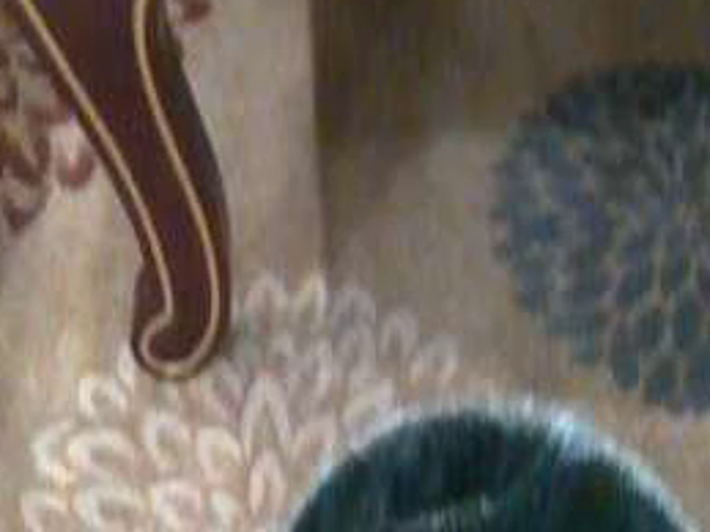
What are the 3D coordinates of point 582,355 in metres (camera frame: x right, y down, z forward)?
(0.199, 0.060, 0.800)

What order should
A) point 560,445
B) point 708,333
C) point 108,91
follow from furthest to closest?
point 708,333, point 108,91, point 560,445

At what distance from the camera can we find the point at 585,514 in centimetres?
47.8

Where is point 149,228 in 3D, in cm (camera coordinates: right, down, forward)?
(-17.5, -2.3, 74.7)

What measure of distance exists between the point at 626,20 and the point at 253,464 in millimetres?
592

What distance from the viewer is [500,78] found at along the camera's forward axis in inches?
39.29

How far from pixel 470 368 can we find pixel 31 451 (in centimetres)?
38.9

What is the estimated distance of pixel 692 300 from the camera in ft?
2.722

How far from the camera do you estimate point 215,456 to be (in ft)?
2.457

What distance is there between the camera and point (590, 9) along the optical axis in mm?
1055

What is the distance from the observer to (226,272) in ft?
2.624

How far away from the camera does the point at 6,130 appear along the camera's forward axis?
984 millimetres

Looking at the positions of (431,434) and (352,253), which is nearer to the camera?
(431,434)

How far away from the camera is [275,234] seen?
0.887m

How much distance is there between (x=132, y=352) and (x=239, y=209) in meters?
0.166

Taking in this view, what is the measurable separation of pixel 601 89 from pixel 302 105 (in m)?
0.322

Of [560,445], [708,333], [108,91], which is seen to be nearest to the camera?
[560,445]

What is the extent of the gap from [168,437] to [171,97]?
0.222 metres

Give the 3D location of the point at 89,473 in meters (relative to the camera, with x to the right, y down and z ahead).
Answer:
(-0.228, 0.132, 0.741)

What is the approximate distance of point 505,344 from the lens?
80.9 cm

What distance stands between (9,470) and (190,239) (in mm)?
217

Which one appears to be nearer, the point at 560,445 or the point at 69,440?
the point at 560,445
